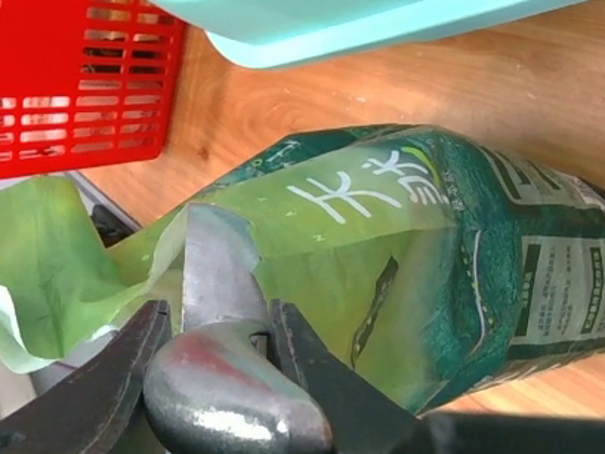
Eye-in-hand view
[request] What's the distance to the spot at (x=369, y=79) from the camera position? Give it in cm. Round it. Format: JSON
[reply] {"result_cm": 45}
[request] Work out how far the spot at (x=237, y=37) is from the spot at (x=150, y=450). Give it in cm. Round it. Format: JSON
[reply] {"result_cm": 31}
[request] How far off is the spot at (x=443, y=287) from whoever took this picture? Give it in cm. Round it. Format: JSON
[reply] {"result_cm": 21}
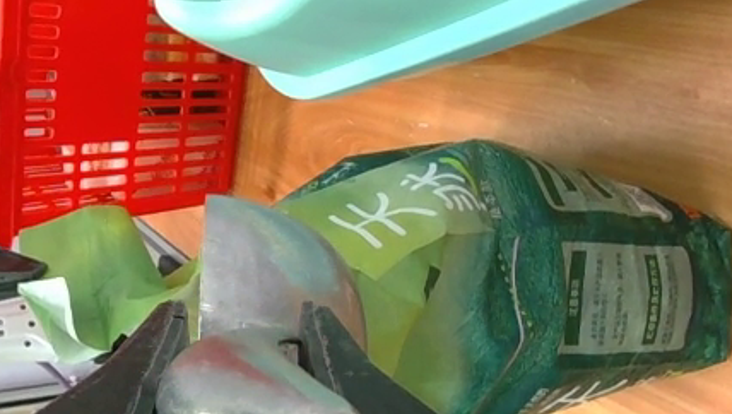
[request] What's the distance to the spot at (x=154, y=122) from the camera position? Give it in cm. Round it. Format: JSON
[reply] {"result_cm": 63}
[request] Work out how far the spot at (x=185, y=243) is from the spot at (x=154, y=122). Give it in cm. Round it. Format: JSON
[reply] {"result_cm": 19}
[request] How far off is the spot at (x=522, y=310) from whoever took this picture? Give it in cm. Round it. Format: JSON
[reply] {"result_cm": 29}
